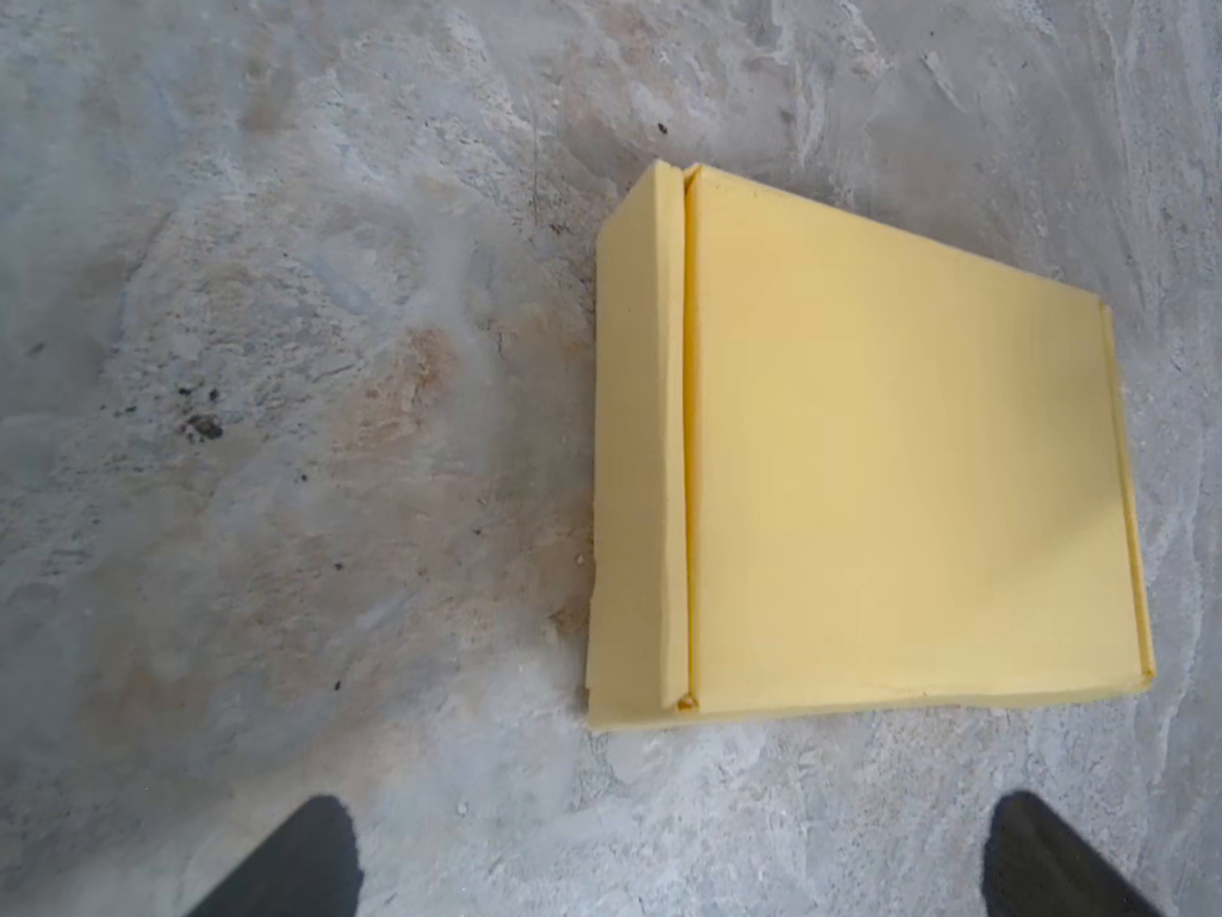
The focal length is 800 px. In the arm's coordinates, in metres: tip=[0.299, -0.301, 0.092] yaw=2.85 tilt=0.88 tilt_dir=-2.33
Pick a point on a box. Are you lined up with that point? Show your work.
Box: pixel (879, 459)
Spot straight below the gripper: (461, 753)
Gap right in the picture ≈ 0.077 m
Gap up in the picture ≈ 0.056 m
Picture right, in the arm's axes = (cos(yaw), sin(yaw)) = (cos(2.85), sin(2.85)) = (-0.958, 0.287)
Picture up, in the arm's axes = (-sin(yaw), cos(yaw)) = (-0.287, -0.958)
Move = gap right × picture right + gap up × picture up = 0.077 × (-0.958, 0.287) + 0.056 × (-0.287, -0.958) = (-0.090, -0.032) m
Goal = tip + move = (0.299, -0.301) + (-0.090, -0.032) = (0.209, -0.333) m
Distance to move = √((-0.090)² + (-0.032)²) = 0.096 m
Lined up (within 0.02 m)? 0.096 ≥ 0.02, so no
